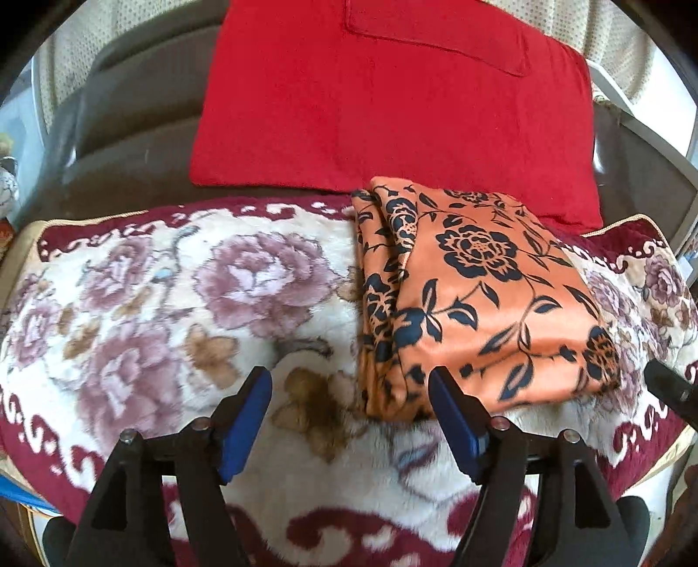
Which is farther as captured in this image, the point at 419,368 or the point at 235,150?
the point at 235,150

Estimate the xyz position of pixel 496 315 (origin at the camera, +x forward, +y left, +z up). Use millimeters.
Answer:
(165, -103, -12)

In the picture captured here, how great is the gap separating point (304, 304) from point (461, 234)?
154 mm

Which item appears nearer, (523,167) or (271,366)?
(271,366)

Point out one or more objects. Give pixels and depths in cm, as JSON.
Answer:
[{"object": "floral plush blanket", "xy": [175, 314], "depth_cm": 21.3}, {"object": "large red cushion", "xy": [393, 96], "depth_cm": 35.0}]

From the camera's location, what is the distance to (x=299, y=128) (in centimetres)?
36.5

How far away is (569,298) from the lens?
16.7 cm

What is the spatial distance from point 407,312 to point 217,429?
12.6 cm

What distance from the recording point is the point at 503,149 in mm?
395

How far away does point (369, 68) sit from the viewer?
0.326m

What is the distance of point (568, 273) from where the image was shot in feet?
0.622

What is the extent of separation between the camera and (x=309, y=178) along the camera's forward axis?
0.408 meters

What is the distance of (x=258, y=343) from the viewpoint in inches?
8.27

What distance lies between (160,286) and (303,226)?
0.584 ft

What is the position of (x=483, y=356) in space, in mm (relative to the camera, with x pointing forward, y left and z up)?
(154, -87, -37)

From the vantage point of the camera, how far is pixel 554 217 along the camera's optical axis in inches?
17.22

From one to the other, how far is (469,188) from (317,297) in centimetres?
37.6

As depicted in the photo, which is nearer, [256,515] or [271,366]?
[256,515]
